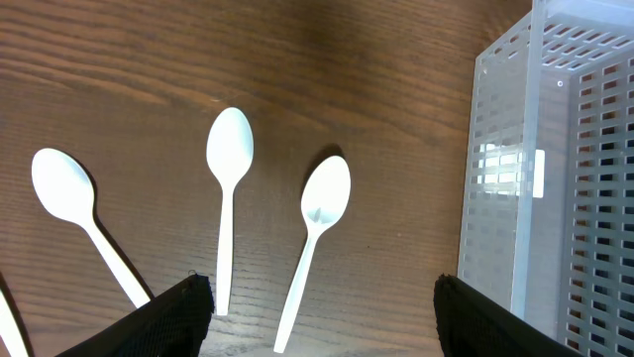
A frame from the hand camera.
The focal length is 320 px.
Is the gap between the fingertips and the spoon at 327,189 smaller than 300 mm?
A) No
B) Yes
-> B) Yes
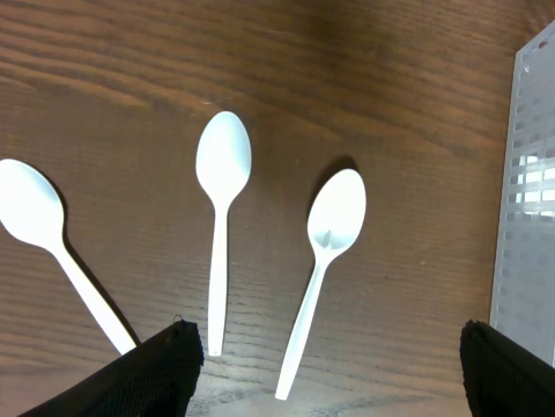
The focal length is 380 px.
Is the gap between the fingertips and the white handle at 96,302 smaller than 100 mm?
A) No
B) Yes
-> A) No
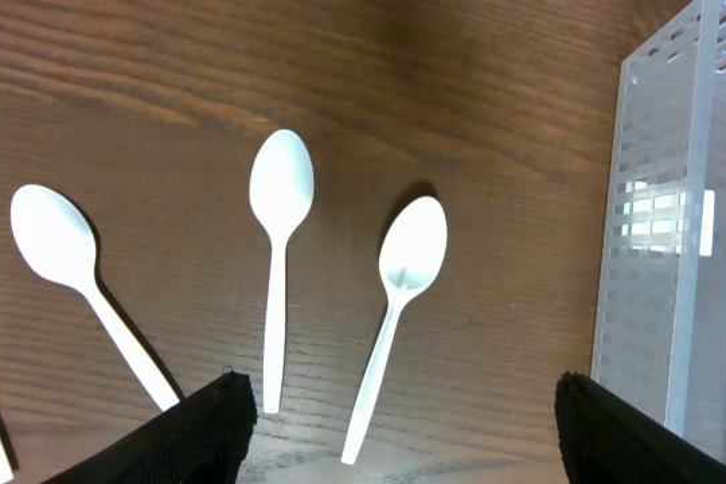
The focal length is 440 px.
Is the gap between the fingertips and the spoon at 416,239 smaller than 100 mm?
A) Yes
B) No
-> B) No
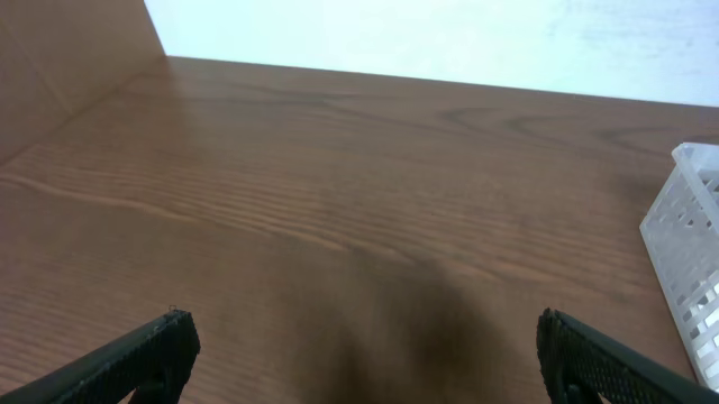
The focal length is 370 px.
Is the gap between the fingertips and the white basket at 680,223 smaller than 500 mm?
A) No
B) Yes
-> B) Yes
